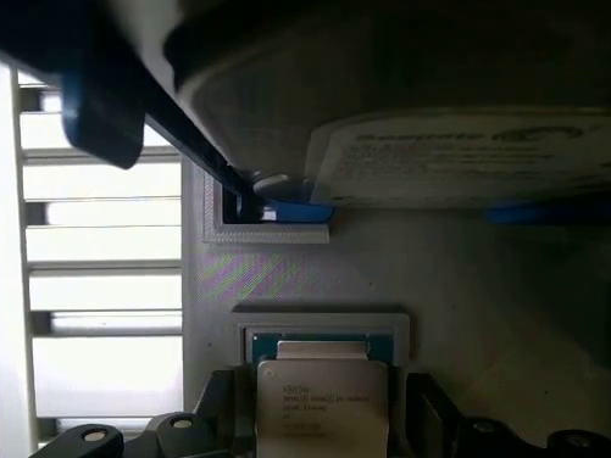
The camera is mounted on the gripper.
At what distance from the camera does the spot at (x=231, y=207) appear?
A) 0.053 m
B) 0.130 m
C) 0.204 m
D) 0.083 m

B

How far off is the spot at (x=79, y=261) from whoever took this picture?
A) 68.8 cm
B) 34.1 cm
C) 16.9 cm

C

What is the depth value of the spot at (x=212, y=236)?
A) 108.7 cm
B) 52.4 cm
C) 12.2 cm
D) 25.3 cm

C

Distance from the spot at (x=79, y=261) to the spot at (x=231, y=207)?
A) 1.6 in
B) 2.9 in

B

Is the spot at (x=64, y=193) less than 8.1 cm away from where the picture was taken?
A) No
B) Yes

A

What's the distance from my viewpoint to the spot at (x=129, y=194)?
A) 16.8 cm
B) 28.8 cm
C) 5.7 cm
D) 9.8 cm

A

